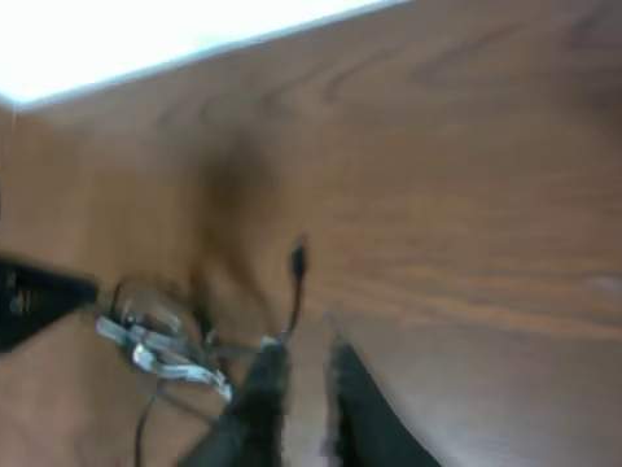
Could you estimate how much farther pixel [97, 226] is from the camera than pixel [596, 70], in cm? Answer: 29.6 cm.
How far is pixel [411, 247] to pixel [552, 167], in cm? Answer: 13.1 cm.
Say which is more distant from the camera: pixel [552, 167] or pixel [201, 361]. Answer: Pixel [201, 361].
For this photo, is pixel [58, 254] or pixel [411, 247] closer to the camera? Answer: Pixel [411, 247].
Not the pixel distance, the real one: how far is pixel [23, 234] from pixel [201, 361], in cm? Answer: 51.5 cm.
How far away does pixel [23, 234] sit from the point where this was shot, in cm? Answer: 75.8 cm.
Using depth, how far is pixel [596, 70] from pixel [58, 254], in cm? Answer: 75.1 cm.
